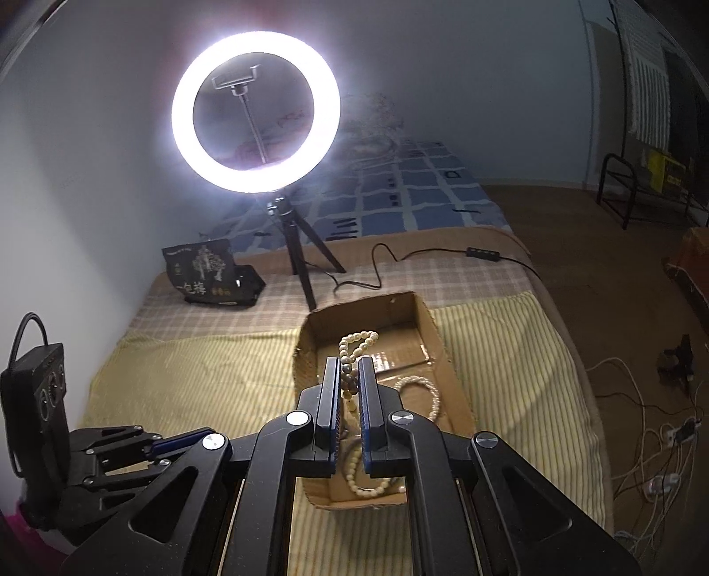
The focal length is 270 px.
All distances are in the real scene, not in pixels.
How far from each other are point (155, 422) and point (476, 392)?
0.511 metres

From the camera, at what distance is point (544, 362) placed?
29.9 cm

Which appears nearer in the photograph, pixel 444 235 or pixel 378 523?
pixel 378 523

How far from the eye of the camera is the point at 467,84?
109.1cm

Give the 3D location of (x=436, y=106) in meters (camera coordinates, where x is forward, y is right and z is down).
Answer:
(1.224, 0.498, -1.071)

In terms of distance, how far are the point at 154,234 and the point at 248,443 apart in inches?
34.57

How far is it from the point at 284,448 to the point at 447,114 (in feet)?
5.595

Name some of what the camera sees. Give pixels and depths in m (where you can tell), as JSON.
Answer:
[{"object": "box", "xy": [426, 310], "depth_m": 0.344}, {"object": "cream bead necklace", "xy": [356, 341]}]

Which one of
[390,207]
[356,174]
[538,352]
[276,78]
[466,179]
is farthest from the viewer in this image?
[356,174]

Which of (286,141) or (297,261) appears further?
(297,261)

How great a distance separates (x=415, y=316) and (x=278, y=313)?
25.1 centimetres

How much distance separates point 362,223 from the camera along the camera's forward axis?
0.717 meters

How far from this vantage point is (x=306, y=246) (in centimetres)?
65.3

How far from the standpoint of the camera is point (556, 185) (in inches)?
54.28

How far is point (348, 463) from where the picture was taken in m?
0.269

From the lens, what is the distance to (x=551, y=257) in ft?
3.063

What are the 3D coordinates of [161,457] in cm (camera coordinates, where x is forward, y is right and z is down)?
(12.6, -12.6, 10.9)

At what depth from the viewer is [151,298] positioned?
0.639 metres
